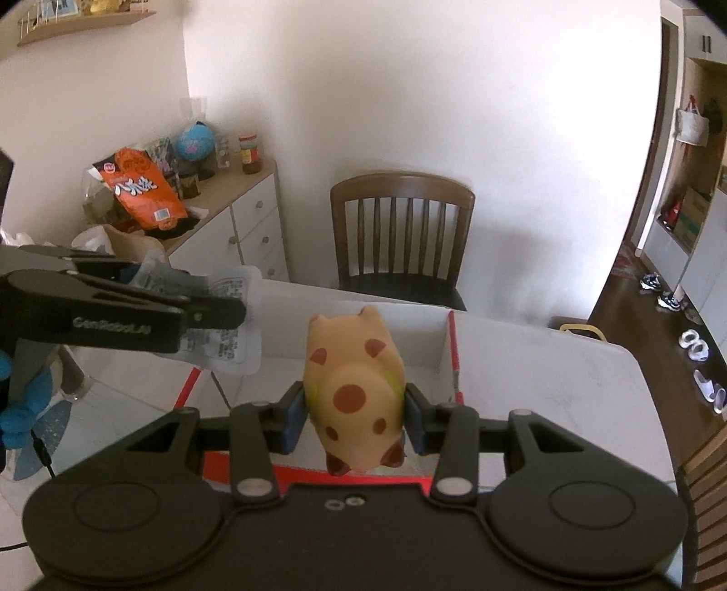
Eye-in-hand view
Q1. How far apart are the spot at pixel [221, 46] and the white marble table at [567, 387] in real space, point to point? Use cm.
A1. about 116.7 centimetres

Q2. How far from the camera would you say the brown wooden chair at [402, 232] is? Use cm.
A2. about 104.0 centimetres

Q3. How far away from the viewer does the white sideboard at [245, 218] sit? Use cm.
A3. about 89.1 centimetres

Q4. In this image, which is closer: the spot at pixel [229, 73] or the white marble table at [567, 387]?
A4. the white marble table at [567, 387]

